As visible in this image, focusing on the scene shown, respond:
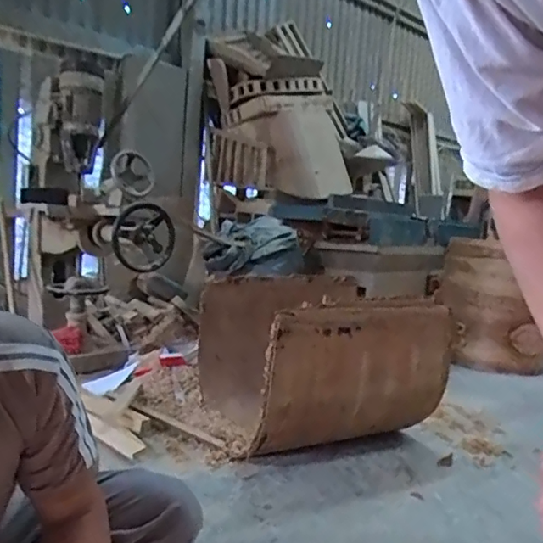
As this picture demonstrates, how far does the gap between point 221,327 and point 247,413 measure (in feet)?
1.00

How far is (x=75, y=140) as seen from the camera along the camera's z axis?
230.1cm

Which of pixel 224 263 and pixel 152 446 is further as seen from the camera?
pixel 224 263

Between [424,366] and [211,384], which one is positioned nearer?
[424,366]

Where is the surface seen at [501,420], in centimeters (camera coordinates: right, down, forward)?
(90.1, 58.3, 207.0)

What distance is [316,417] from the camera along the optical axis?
1.48 m

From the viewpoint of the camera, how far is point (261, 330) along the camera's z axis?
197.6 centimetres

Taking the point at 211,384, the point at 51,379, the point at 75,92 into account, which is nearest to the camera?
the point at 51,379

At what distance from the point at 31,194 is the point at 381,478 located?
5.566 feet

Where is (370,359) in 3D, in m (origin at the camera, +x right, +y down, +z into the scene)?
(0.290, 0.257, 1.550)

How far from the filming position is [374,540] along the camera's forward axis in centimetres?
119.8

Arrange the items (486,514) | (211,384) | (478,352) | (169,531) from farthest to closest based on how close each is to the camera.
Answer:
(478,352)
(211,384)
(486,514)
(169,531)

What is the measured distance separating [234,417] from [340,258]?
3.258ft

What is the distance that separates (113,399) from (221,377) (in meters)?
0.38

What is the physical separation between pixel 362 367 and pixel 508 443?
75.3 cm

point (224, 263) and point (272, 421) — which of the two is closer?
point (272, 421)

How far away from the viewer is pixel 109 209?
2136 millimetres

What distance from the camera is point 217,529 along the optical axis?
120.6cm

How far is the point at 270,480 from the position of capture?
4.803 feet

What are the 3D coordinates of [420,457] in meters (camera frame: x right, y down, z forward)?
(0.474, 0.593, 1.686)

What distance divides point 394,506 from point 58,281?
168.7cm

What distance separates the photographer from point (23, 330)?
569mm

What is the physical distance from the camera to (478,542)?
1.23 m
